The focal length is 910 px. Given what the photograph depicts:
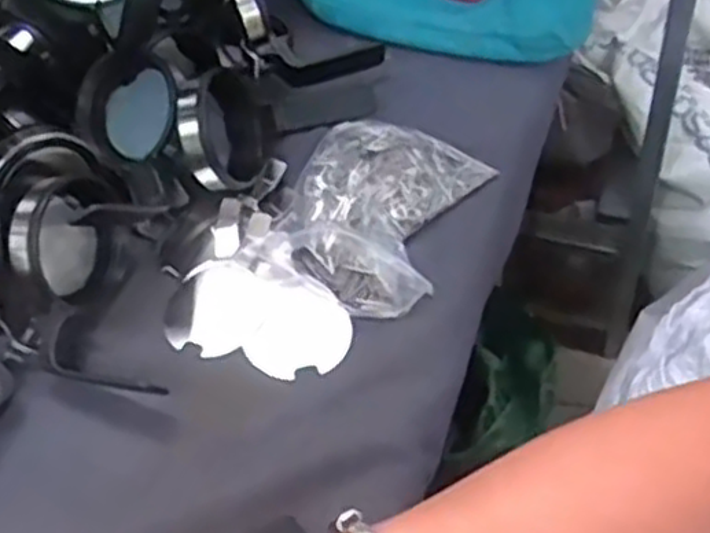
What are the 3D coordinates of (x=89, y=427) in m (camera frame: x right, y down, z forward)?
(-0.127, 0.077, 0.442)

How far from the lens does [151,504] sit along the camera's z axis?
1.348ft

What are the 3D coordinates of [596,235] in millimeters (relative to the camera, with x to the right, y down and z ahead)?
(253, -33, 956)

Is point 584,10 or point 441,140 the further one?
point 584,10

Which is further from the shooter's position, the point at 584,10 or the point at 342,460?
the point at 584,10

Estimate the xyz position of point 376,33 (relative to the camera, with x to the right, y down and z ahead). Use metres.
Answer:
(0.016, -0.167, 0.644)

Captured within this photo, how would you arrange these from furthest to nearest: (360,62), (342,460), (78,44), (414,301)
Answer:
(360,62) → (78,44) → (414,301) → (342,460)

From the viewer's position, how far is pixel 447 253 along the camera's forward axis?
50.0 centimetres

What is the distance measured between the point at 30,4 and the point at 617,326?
763mm

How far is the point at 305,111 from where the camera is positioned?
58.4 cm

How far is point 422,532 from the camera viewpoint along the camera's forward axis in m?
0.317

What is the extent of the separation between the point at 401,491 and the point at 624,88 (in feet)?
2.083

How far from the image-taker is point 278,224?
0.504 m

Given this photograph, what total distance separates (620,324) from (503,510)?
78.0cm

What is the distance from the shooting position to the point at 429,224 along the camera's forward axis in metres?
0.519

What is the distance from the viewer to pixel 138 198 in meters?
0.510

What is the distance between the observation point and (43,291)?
45.8 centimetres

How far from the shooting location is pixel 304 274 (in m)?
0.493

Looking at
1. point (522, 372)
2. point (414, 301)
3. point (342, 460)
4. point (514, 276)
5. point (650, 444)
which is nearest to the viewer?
point (650, 444)

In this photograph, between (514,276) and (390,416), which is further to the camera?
(514,276)

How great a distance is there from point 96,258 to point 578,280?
2.226ft

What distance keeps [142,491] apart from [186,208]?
17.7cm

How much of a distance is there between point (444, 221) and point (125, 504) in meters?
0.229
